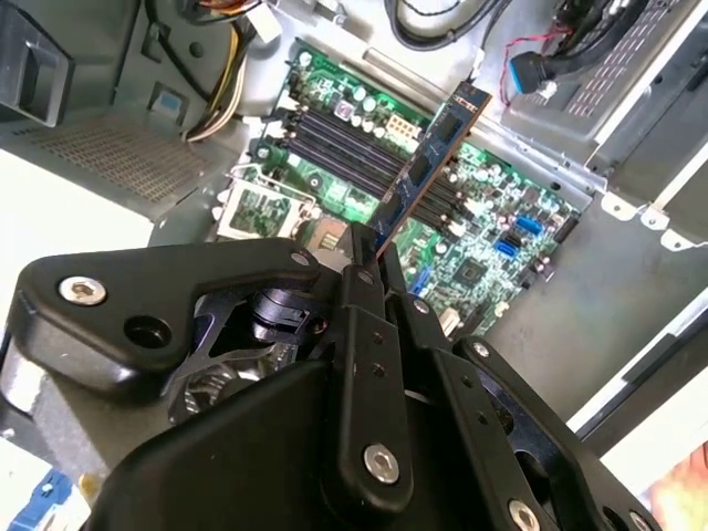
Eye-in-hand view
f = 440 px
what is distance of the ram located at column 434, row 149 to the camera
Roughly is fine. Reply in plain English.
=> 146 millimetres, roughly.
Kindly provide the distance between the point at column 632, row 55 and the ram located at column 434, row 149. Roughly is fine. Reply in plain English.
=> Somewhere around 127 millimetres.
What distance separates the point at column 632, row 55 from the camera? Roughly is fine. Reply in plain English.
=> About 198 millimetres.
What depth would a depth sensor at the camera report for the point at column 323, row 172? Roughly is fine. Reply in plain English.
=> Around 330 millimetres.
